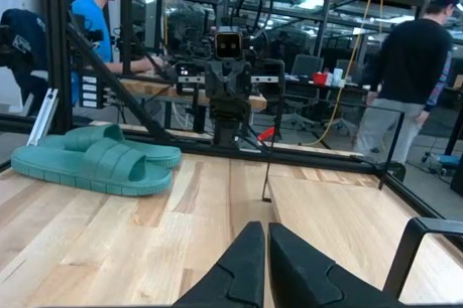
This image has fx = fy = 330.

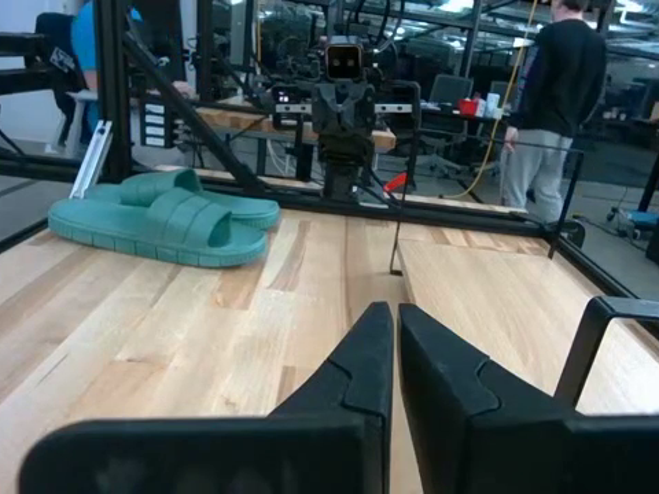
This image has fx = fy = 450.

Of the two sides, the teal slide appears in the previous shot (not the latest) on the left.
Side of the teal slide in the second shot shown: left.
